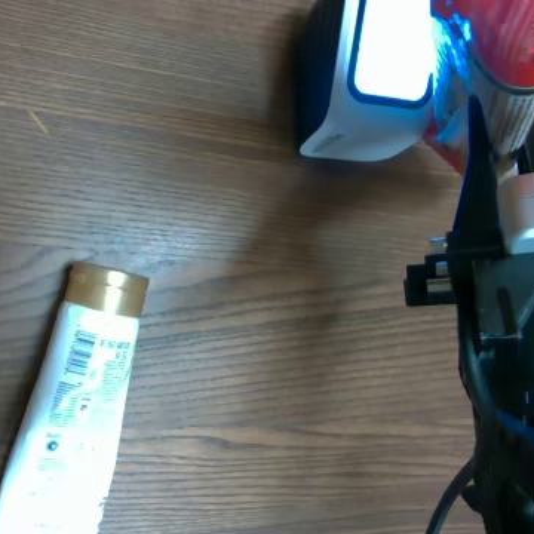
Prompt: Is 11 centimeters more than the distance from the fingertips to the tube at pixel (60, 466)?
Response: No

